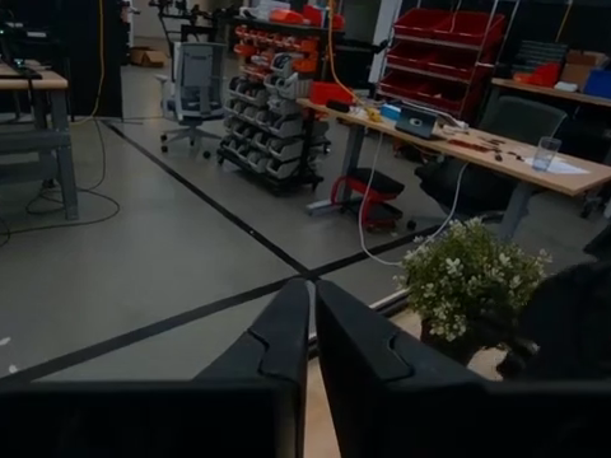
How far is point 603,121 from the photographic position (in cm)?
405.3

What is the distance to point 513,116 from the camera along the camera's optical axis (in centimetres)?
287.6

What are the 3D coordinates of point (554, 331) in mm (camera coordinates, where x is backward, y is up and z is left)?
(-311, -75, -181)

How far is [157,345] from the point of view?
1.818m

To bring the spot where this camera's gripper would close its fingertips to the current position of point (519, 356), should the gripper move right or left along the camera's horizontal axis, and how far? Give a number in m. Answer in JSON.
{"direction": "right", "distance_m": 0.199}

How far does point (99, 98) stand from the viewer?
466.9cm

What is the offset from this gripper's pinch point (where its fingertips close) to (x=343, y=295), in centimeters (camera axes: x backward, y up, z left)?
(1.4, 0.5, -0.7)

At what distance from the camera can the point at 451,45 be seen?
4.927 metres

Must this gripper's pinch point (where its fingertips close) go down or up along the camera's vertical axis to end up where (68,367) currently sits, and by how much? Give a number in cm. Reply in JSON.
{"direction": "down", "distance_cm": 55.6}

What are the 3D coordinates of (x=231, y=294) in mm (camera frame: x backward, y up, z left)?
(-2238, -361, 412)

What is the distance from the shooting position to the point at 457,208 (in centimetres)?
273.2

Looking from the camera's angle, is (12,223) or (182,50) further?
(182,50)

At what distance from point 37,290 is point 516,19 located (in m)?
5.206

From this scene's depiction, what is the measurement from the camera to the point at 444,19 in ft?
16.608

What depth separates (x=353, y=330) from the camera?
0.077 meters

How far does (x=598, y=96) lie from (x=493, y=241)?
13.978ft

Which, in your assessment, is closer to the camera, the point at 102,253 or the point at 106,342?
the point at 106,342

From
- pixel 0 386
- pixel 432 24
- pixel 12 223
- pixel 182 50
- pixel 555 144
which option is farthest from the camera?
pixel 432 24

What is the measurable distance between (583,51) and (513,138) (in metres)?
2.243

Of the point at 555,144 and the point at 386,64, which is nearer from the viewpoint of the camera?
the point at 555,144

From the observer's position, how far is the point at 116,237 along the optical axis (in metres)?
2.592

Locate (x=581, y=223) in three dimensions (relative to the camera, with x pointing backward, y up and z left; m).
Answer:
(-3.925, 0.050, -2.507)

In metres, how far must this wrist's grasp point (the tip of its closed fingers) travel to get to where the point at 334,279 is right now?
2.446

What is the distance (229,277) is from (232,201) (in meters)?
1.097

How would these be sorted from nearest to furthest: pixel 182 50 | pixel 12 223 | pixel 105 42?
pixel 12 223, pixel 182 50, pixel 105 42

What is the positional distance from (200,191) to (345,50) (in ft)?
5.368

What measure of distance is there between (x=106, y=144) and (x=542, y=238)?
4.177 m
